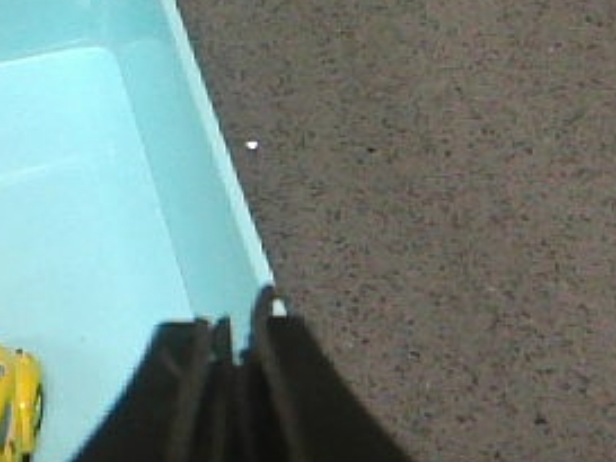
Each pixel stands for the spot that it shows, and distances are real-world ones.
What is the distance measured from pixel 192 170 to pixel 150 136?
75mm

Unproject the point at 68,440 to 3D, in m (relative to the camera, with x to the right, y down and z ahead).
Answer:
(-0.081, 0.070, 0.375)

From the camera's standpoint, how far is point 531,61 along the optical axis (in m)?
0.485

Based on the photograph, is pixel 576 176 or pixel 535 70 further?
pixel 535 70

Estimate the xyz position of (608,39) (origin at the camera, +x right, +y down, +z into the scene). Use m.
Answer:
(0.132, -0.085, 0.495)

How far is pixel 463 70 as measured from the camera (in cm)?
47.9

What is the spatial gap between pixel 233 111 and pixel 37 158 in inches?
3.29

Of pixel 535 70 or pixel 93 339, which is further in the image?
pixel 535 70

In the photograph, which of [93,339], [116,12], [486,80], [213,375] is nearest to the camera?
[213,375]

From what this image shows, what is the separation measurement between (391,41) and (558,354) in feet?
0.518

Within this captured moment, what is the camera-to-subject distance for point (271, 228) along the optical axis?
0.429m

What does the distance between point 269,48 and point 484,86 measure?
9.3 centimetres

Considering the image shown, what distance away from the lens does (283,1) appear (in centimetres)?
49.6

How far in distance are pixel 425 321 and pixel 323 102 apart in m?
0.108

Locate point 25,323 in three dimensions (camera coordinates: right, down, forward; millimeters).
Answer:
(-102, 33, 397)

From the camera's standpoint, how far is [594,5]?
506 millimetres

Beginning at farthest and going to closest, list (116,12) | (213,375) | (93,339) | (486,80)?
(486,80) > (116,12) > (93,339) > (213,375)

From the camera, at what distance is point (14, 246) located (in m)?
0.414

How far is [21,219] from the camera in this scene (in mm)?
420

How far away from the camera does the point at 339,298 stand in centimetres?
41.4

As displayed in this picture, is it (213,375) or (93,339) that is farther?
(93,339)

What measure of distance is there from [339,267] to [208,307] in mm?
67

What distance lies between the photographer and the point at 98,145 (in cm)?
44.1
